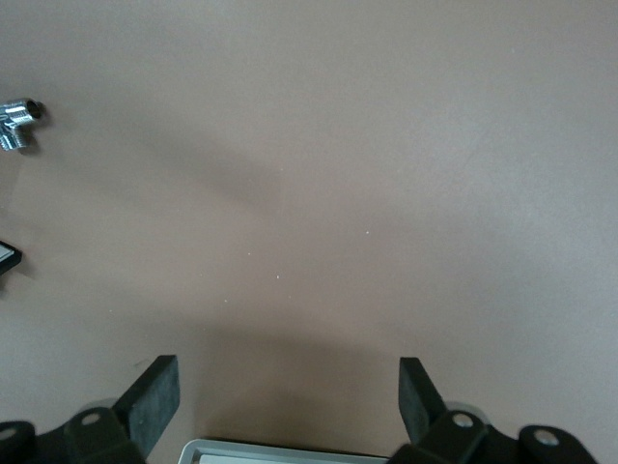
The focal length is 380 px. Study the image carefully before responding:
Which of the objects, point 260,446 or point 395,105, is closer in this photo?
point 395,105

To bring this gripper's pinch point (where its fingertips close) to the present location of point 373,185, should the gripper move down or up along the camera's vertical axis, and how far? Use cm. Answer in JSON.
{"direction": "up", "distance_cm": 10.7}

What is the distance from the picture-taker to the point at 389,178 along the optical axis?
330 mm

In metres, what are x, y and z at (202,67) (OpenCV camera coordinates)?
(-0.089, -0.137, 0.303)

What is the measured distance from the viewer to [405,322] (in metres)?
0.38

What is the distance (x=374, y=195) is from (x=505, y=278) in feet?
0.51

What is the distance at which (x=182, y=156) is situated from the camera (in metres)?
0.33

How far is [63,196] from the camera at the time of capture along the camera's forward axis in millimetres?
341

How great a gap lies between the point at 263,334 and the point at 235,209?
0.14m

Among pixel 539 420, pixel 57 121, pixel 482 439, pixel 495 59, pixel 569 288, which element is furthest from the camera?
pixel 539 420

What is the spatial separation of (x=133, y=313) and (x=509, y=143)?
0.39m

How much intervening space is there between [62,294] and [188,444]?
0.21m

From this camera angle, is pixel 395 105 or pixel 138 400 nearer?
pixel 138 400

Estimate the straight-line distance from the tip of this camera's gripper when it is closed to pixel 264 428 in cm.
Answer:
31.2

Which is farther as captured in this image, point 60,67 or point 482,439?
point 60,67

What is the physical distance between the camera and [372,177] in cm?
33.0

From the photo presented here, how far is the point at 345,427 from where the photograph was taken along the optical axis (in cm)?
42.6

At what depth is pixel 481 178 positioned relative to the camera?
1.079 feet

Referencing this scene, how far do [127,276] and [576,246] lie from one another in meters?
0.43

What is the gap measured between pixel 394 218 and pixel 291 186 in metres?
0.10

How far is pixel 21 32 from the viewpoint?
297 millimetres

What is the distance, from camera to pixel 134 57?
0.30 metres

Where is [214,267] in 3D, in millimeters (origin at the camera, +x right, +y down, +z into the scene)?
(-94, 30, 362)

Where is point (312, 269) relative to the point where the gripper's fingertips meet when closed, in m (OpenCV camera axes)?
(0.011, -0.030, 0.196)

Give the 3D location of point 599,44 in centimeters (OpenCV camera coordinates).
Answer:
(22.5, -15.0, 29.2)

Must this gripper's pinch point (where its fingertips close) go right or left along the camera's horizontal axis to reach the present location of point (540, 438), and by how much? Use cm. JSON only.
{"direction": "right", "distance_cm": 7.0}

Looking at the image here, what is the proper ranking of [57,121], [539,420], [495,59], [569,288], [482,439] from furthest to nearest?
[539,420] > [569,288] > [57,121] > [495,59] > [482,439]
